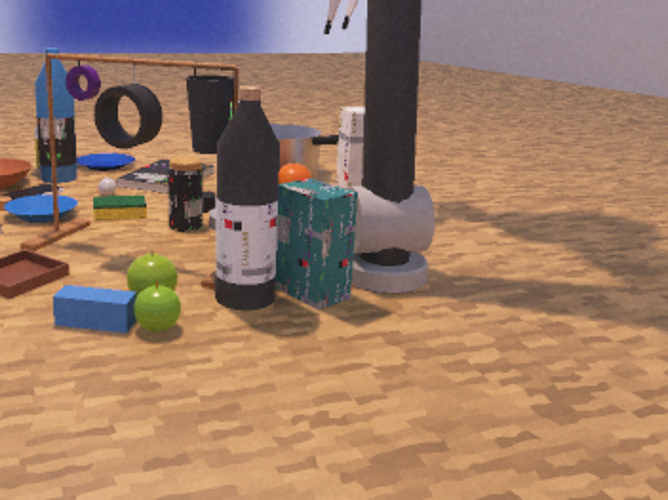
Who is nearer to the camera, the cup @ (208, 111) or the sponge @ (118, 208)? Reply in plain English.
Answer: I'd say the cup.
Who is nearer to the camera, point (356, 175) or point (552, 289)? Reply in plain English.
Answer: I'd say point (552, 289).
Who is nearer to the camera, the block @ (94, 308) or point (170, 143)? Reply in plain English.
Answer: I'd say the block @ (94, 308).
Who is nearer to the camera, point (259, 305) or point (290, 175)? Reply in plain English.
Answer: I'd say point (259, 305).
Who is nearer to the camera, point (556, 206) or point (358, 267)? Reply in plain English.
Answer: I'd say point (358, 267).
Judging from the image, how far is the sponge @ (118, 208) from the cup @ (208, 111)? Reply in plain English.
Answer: I'd say 16.4in.
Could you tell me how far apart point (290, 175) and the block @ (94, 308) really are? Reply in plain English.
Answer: My estimate is 27.2in.
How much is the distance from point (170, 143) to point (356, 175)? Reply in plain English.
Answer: Looks like 30.7in.
